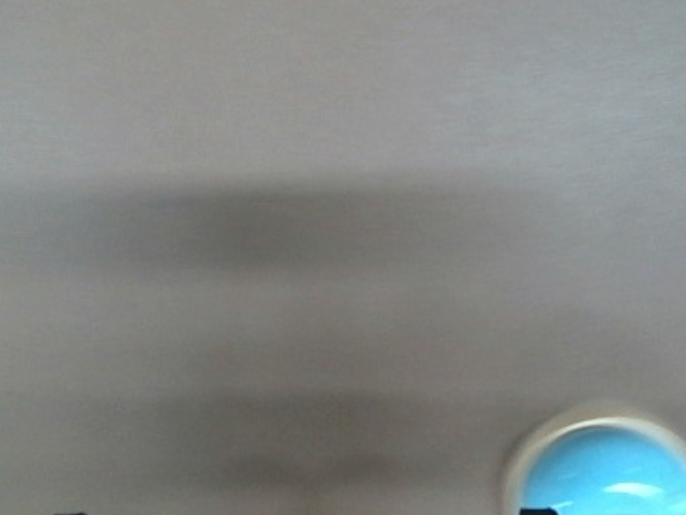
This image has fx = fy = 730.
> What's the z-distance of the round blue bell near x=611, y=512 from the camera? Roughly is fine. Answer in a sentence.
The depth is 218 millimeters.
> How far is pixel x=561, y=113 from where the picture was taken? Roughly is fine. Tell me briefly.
Maybe 236 millimeters.
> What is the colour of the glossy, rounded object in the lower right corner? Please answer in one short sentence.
The object is light blue.
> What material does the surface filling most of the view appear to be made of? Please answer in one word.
Metal
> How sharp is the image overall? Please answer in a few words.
Soft and somewhat blurry.
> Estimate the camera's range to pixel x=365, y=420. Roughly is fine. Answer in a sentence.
I'd estimate 258 millimeters.
